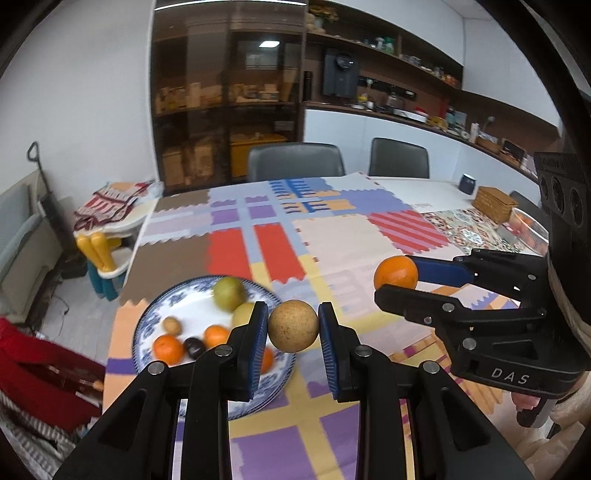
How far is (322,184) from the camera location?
2.318ft

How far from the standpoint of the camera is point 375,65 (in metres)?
1.271

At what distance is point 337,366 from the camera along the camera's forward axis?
75 millimetres

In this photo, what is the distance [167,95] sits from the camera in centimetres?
92.4

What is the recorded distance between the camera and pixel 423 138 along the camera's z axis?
133.7cm

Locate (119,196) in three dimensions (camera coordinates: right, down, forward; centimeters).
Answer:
(-106.7, -33.7, 107.2)

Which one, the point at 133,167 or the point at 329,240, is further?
the point at 133,167

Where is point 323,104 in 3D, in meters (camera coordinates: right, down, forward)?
(0.168, -0.808, 1.056)

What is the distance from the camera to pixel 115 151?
3.623 feet

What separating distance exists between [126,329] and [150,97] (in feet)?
3.848

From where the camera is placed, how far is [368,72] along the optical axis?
1.307 meters

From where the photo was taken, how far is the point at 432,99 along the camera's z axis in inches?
61.32

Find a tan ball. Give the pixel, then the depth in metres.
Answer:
(293, 325), 0.110 metres

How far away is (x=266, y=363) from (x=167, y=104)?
1374 mm

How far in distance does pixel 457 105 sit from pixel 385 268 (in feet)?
8.908

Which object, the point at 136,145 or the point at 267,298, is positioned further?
the point at 136,145

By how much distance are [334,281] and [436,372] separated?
30.6 cm

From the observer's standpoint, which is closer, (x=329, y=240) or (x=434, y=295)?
(x=434, y=295)

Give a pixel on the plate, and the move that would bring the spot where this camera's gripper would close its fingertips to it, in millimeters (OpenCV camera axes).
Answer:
(147,325), offset (-200, 68, 125)
